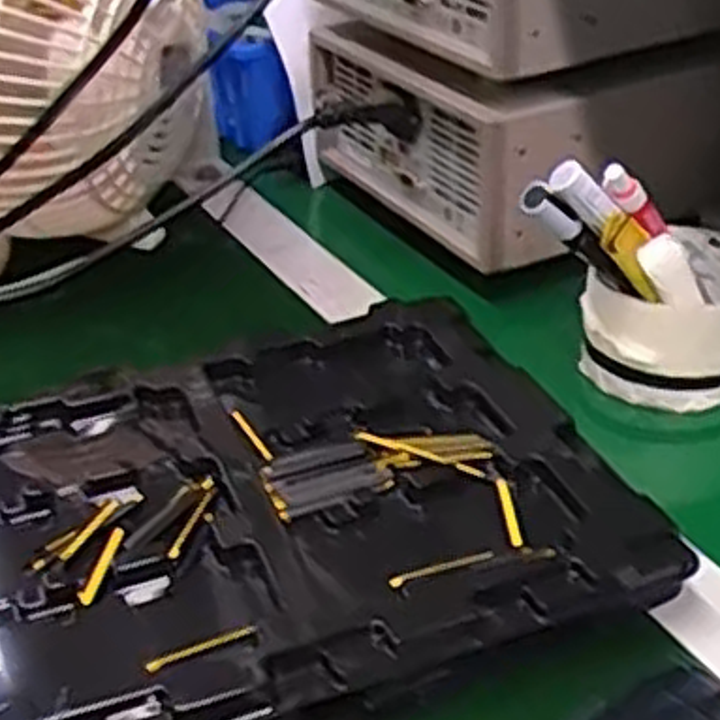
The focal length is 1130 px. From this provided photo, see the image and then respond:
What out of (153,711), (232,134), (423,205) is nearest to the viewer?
(153,711)

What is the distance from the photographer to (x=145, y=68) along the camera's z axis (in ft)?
1.984

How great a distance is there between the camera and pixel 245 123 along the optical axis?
0.824 metres

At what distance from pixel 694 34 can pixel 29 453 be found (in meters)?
0.405

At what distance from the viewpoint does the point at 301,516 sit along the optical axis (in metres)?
0.434

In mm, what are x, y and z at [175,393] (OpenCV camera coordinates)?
(-83, 15, 506)

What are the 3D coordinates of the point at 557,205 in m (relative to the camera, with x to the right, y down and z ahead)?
(0.086, -0.067, 0.503)

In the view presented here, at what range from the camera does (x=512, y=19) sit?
0.550 metres

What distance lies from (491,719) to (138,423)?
0.214 metres

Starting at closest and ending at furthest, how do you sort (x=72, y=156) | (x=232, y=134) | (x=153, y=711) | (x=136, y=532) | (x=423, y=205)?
(x=153, y=711) → (x=136, y=532) → (x=72, y=156) → (x=423, y=205) → (x=232, y=134)

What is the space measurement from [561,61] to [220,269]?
223 mm

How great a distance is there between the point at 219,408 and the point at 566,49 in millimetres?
252

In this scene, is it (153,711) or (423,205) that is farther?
(423,205)

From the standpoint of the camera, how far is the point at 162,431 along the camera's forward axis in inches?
20.08

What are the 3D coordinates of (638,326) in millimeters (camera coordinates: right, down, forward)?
(127, -15, 526)

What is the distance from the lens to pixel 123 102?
1.976ft

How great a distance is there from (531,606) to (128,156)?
1.132 ft

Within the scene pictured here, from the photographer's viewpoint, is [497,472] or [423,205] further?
[423,205]

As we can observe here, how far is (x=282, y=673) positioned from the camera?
36.7 centimetres

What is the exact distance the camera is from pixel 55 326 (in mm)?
623

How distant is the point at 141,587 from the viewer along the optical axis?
1.340 ft

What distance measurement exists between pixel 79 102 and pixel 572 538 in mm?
336

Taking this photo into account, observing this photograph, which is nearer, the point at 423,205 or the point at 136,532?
the point at 136,532
